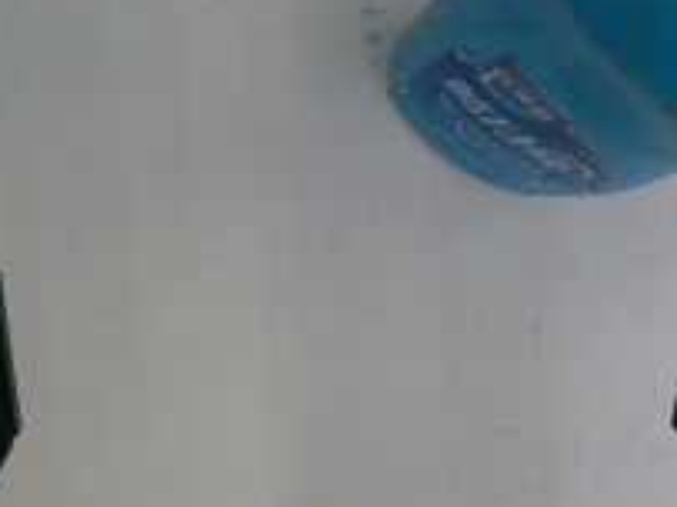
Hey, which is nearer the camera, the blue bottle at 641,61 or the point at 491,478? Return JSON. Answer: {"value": "blue bottle at 641,61"}
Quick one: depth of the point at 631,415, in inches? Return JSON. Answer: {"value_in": 12.5}
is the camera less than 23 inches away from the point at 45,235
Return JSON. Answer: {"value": true}
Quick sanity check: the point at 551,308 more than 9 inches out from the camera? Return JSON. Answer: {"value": true}
